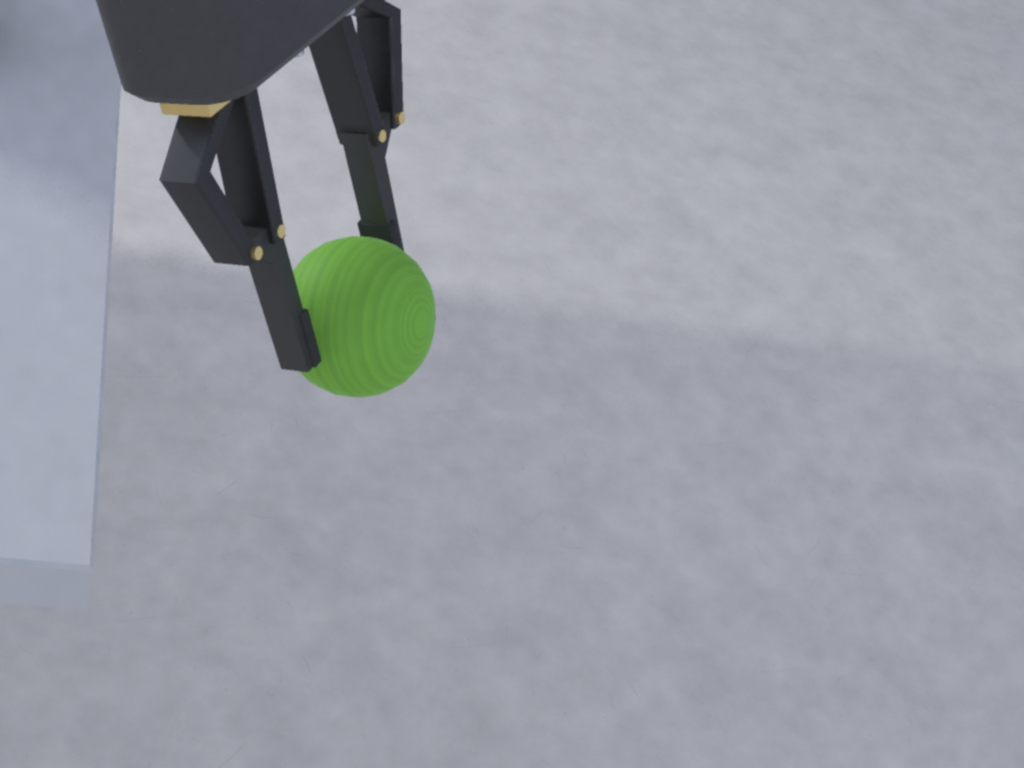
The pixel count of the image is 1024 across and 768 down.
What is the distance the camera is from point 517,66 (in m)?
2.450

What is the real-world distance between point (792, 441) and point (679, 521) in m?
0.217

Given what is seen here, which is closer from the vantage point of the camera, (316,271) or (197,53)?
(197,53)

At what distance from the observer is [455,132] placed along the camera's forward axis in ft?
7.529

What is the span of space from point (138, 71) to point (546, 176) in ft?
5.652

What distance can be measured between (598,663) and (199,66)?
1.223 m

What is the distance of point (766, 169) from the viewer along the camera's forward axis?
2.436 metres

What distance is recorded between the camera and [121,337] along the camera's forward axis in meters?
1.858

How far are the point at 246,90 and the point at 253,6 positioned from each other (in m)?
0.026

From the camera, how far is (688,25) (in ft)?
8.739

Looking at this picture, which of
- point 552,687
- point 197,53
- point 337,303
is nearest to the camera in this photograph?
point 197,53

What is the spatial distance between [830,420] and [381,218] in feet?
4.777

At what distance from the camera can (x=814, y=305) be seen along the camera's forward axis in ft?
7.343

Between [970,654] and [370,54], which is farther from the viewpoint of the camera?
[970,654]

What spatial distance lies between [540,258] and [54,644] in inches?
32.20

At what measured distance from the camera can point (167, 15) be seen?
55.4 centimetres

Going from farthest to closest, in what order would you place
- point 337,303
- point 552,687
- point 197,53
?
1. point 552,687
2. point 337,303
3. point 197,53

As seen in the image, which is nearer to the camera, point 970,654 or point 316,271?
point 316,271

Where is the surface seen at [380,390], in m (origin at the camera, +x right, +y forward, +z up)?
(-0.049, 0.673, -0.002)

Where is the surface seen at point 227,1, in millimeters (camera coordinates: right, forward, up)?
(-87, 555, 117)

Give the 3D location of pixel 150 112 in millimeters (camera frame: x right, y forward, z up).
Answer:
(-426, 2148, 320)

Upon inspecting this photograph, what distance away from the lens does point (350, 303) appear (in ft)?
2.135

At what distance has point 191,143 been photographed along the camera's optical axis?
1.922ft
